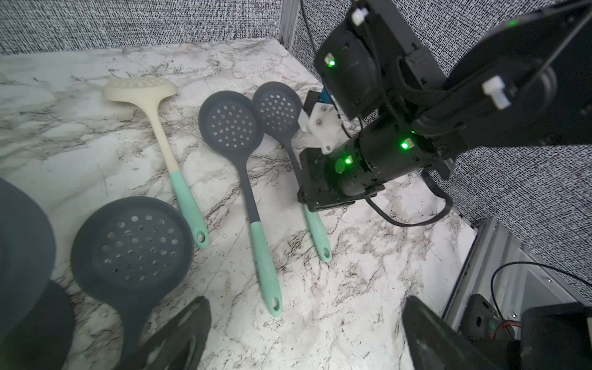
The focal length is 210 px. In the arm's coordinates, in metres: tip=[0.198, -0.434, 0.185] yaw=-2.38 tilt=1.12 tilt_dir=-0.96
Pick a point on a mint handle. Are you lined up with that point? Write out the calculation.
Mint handle: at (190, 210)
Spot straight below the gripper: (255, 331)
Gap right in the picture ≈ -0.099 m
Gap up in the picture ≈ 0.118 m
Picture right, in the arm's axes = (cos(yaw), sin(yaw)) = (cos(-2.38), sin(-2.38)) = (-0.724, -0.690)
Picture up, in the arm's axes = (-sin(yaw), cos(yaw)) = (0.690, -0.724)
Move = gap right × picture right + gap up × picture up = -0.099 × (-0.724, -0.690) + 0.118 × (0.690, -0.724) = (0.153, -0.017) m
Goal = tip + move = (0.198, -0.434) + (0.153, -0.017) = (0.351, -0.451) m
Length of the move = √(0.153² + (-0.017)²) = 0.154 m
Lined up (within 0.02 m)? 0.154 ≥ 0.02, so no
